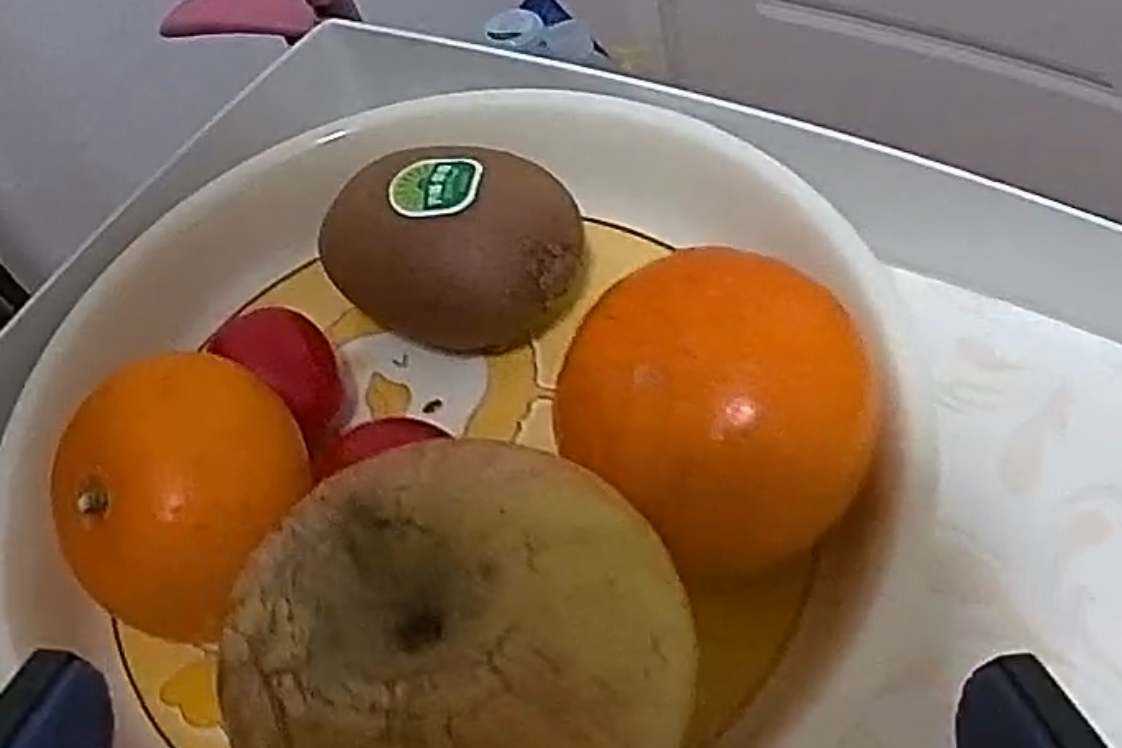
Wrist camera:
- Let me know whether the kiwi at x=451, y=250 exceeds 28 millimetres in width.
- yes
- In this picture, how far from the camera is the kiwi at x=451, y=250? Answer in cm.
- 21.1 centimetres
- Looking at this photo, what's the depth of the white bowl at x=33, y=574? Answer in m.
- 0.194 metres
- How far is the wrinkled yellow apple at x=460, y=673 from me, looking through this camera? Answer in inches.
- 4.9 inches
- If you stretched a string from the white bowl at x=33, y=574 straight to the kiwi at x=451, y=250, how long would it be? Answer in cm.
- 11.4 centimetres
